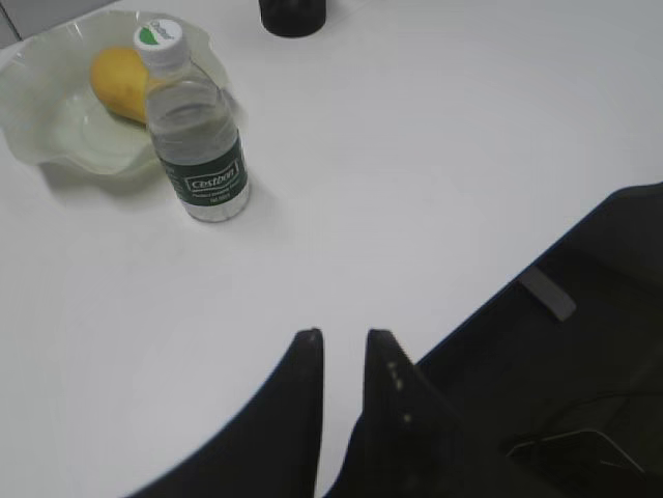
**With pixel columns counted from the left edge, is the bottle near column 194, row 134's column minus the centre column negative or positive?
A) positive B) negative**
B

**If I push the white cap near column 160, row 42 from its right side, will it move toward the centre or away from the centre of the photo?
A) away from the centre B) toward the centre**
A

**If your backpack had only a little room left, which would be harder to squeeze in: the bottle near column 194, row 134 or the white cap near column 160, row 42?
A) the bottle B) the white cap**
A

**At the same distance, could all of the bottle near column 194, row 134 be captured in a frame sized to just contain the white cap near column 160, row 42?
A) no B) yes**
A

